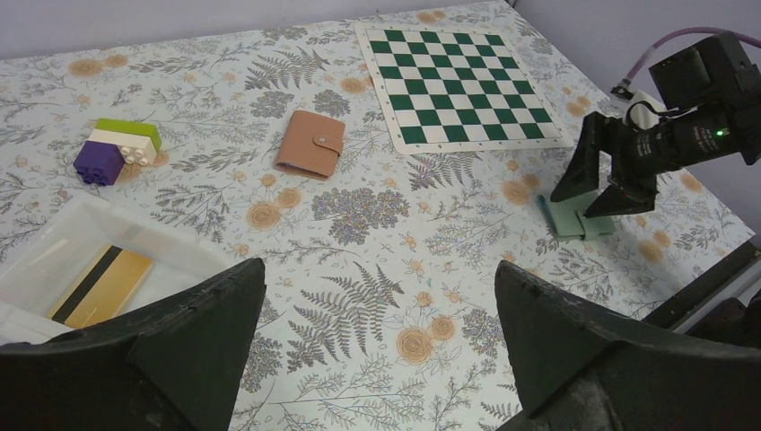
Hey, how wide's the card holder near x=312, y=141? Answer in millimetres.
Around 79 mm across.
